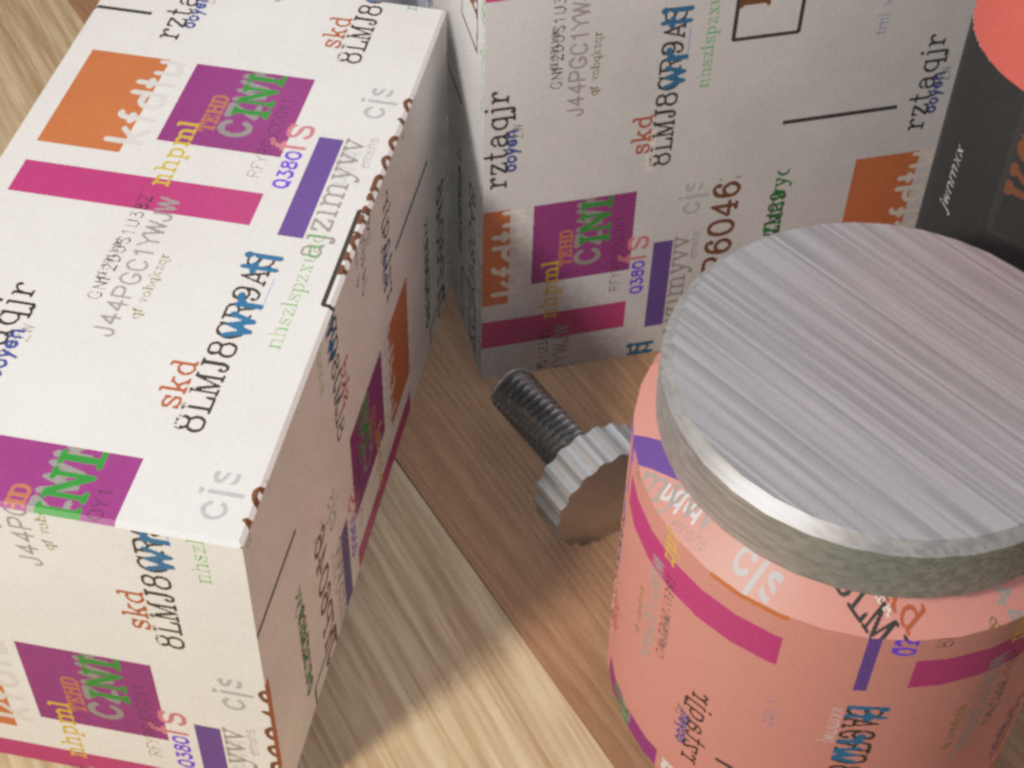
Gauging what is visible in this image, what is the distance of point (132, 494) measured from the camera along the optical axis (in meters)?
0.273

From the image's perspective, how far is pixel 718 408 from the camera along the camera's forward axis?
276mm

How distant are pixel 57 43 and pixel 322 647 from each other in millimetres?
250

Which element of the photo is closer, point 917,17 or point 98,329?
point 98,329

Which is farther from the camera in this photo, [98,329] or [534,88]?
[534,88]

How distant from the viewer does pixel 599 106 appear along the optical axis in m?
0.356

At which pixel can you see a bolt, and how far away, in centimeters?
(571, 459), 36.0 centimeters

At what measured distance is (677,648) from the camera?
30.1cm

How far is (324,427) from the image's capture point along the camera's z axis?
31.3 cm

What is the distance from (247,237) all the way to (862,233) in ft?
0.384

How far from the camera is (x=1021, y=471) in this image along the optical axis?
10.55 inches

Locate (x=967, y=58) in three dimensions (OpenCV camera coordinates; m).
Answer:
(0.091, -0.065, 0.326)

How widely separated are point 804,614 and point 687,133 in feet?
0.444

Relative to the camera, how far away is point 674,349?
0.285m

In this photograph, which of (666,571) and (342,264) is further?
(342,264)

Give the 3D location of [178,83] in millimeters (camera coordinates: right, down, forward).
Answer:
(-71, -64, 349)

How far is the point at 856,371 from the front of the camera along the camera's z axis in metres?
0.282

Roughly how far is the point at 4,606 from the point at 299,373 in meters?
0.068
